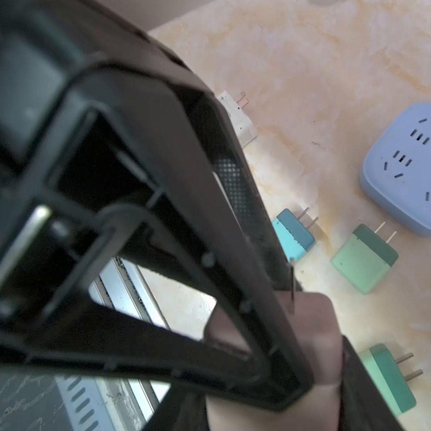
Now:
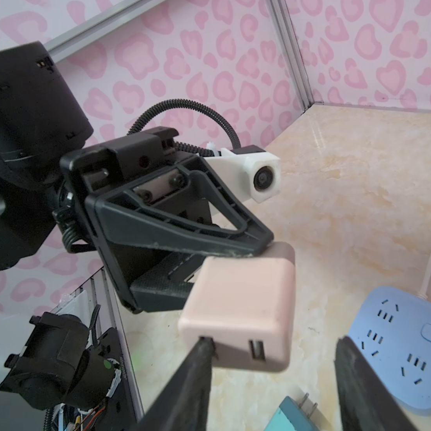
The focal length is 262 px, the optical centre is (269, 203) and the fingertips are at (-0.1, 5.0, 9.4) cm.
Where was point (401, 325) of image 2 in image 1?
out of view
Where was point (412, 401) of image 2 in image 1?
[429, 224]
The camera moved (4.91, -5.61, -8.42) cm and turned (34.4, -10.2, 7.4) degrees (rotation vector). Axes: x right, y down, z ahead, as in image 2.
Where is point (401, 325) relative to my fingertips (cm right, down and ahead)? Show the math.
Match in image 1: out of view, so can't triangulate
Estimated depth ≈ 27.9 cm
Right of the camera ≈ 14.0 cm
Down from the camera ≈ 12.1 cm
Offset = (right, down, depth) - fingertips = (14.0, 12.1, 27.9) - (-0.1, 5.0, 9.4) = (14.1, 7.1, 18.5) cm
Is that point where the fingertips would close? no
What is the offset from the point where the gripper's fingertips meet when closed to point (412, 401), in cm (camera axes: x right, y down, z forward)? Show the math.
Match in image 1: (429, 224)
Lens distortion: small
With the camera's turn undone = (429, 224) rotated by (-34.4, 10.2, -7.4) degrees = (577, 398)
Disparity in x = 577 - 412 = 165 px
Pixels from centre = 577 - 269 = 308 px
Depth = (focal length · move right - pixels from centre · move ahead) / disparity = (262 · 4.91 - 308 · (-8.42)) / 165 = (1286.42 - (-2593.36)) / 165 = 3879.78 / 165 = 23.5 cm
Right of the camera ≈ 12.8 cm
Down from the camera ≈ 16.7 cm
Offset = (right, down, depth) - fingertips = (12.8, 16.7, 23.5) - (-0.1, 5.0, 9.4) = (12.9, 11.7, 14.1) cm
Is that point where the fingertips would close? no
